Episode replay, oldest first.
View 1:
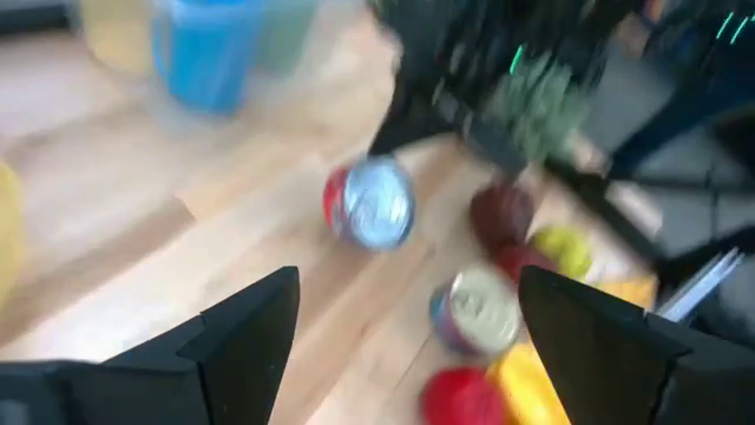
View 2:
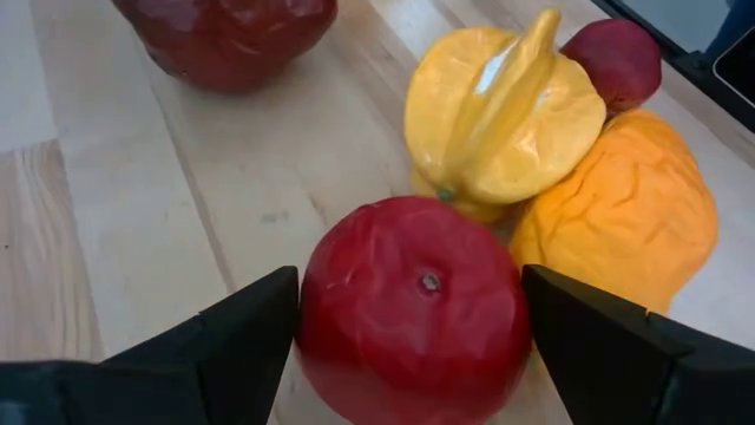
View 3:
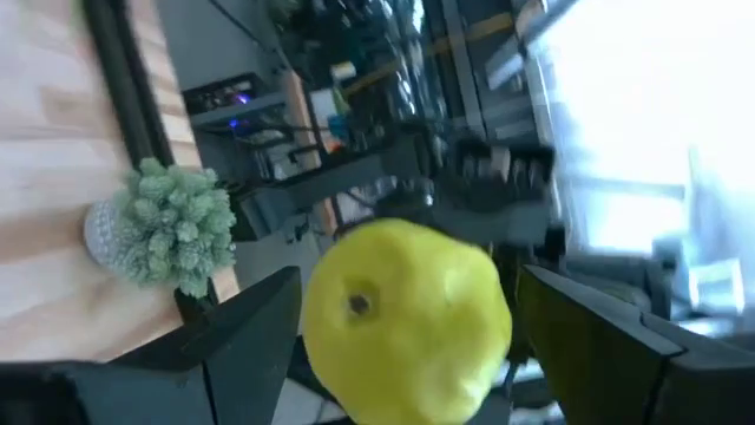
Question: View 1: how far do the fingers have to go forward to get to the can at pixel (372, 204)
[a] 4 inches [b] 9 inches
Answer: b

